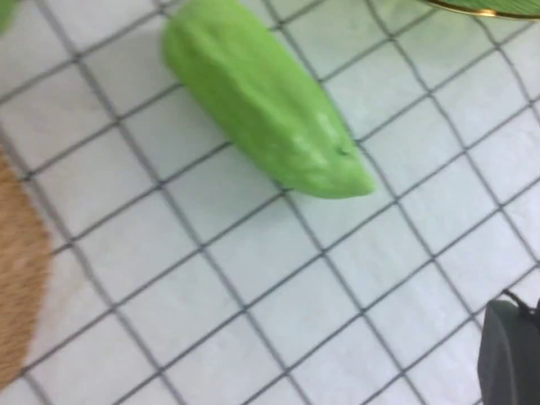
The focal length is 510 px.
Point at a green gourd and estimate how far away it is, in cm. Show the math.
Location: (265, 118)
Endpoints: (230, 141), (307, 72)
Size in pixels = √((307 − 230)² + (141 − 72)²) = 103 px
Physical size ≈ 5.2 cm
Depth = focal length × physical size ÷ size in pixels = 510 × 5.2 ÷ 103 = 25.7 cm
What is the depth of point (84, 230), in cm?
26.3
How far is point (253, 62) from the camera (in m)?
0.249
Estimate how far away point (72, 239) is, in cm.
26.2
